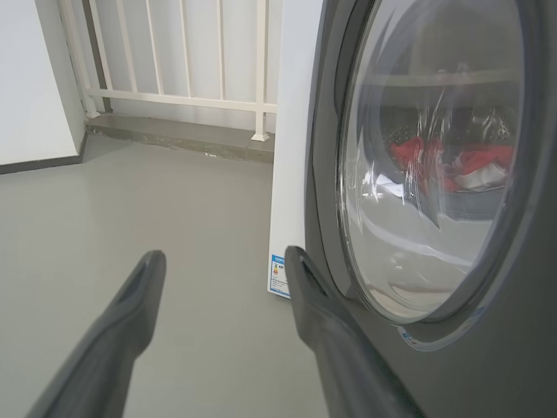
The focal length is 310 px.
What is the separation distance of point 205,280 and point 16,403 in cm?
41.4

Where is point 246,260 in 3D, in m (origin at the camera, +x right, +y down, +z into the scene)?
(-0.086, 0.137, 0.796)

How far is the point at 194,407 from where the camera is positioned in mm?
485

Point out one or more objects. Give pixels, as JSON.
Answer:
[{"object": "door", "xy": [556, 298]}]

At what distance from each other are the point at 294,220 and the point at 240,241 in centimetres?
32.6

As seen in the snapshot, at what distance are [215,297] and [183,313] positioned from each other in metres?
0.079

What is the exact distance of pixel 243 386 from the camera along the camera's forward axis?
20.62 inches

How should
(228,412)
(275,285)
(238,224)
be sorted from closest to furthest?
(228,412)
(275,285)
(238,224)

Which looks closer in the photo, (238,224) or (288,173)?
(288,173)

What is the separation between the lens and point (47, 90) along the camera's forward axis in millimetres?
1155

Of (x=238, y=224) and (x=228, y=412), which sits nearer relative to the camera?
(x=228, y=412)

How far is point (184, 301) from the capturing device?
0.665m

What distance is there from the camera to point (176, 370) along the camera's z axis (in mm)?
530

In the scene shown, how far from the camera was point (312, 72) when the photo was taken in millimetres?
433

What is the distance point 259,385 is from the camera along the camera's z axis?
529 millimetres

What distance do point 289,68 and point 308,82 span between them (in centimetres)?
3.5

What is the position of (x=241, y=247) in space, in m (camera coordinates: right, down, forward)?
(-0.105, 0.110, 0.839)

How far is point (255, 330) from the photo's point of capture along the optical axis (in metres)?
0.623
